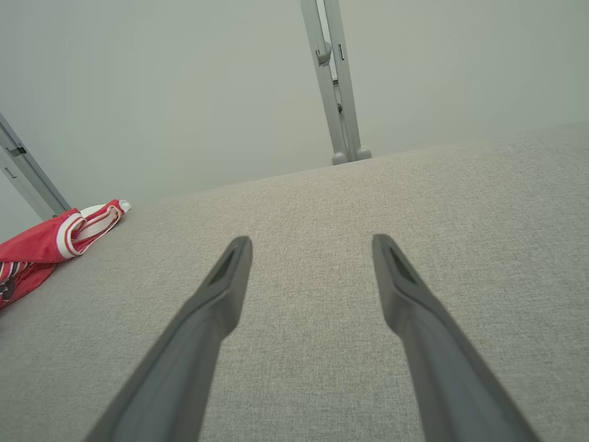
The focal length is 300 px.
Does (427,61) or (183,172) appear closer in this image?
(427,61)

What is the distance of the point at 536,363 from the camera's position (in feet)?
0.581

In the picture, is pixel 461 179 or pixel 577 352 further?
pixel 461 179

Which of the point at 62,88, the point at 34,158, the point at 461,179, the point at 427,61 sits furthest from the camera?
the point at 34,158

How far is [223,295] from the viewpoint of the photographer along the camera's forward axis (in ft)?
0.273

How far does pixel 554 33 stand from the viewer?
611mm

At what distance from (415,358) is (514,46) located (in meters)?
0.840

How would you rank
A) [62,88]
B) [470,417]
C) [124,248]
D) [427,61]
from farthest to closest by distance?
[62,88], [427,61], [124,248], [470,417]

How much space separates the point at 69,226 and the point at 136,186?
592mm

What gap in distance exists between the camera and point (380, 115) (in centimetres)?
77.0

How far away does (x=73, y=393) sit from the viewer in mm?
258

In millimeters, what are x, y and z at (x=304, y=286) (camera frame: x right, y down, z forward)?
(9, 59, 273)

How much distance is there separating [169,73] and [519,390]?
2.971 feet

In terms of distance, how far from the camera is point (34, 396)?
0.884 feet

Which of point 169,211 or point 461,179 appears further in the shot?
point 169,211

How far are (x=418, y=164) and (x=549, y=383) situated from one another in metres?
0.296

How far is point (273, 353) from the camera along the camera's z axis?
0.231 m

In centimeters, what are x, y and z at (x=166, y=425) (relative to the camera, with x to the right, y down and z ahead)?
(-2.3, 3.7, 5.5)

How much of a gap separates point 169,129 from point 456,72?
762mm

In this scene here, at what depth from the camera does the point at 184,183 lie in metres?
0.971

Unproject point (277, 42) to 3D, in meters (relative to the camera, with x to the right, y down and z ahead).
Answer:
(-0.039, -0.423, 0.711)

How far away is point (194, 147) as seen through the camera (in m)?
0.896

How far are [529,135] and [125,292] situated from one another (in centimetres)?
55.3
